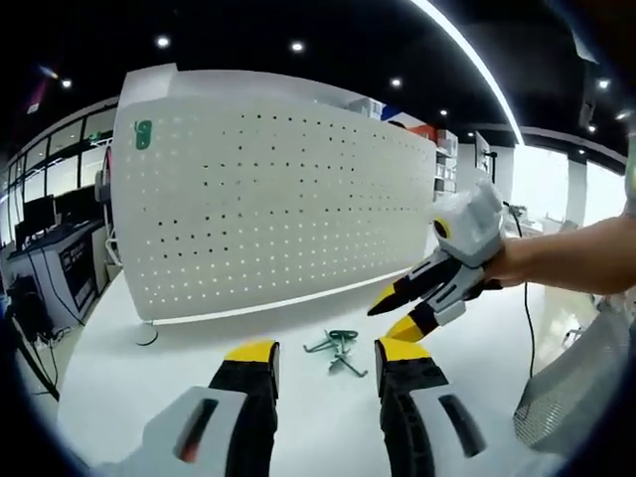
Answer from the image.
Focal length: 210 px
Of the spot at (x=200, y=364) and the spot at (x=486, y=253), which is a longer way from the camera?
=> The spot at (x=200, y=364)
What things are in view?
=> Pegboard, green hooks, white table, grippers, a person's arm, mesh bin, ceiling lights
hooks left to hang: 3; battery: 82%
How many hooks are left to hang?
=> There are 3 hooks left to hang.
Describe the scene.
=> A large white board full of holes stands on a white table, with a few green hooks lying in front of it. Yellow-tipped gripper fingers reach in from the bottom, and a person's arm with another yellow-tipped gripper comes in from the right. Behind is a bright room with a dark ceiling and spotlights.
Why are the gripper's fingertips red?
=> They aren't red; the gripper's fingertips are yellow.
